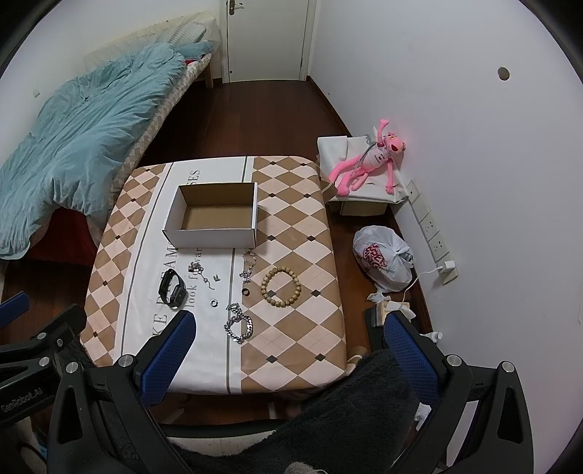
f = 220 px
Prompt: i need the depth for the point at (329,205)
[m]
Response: I'd estimate 1.000 meters.

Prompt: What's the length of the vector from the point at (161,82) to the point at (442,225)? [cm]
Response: approx 139.3 centimeters

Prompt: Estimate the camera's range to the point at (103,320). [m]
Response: I'd estimate 0.340 meters.

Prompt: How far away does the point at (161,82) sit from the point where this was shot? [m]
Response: It's roughly 0.744 meters from the lens.

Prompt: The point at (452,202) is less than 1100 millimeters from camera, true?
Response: Yes.

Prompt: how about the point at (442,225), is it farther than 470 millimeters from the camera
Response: Yes.

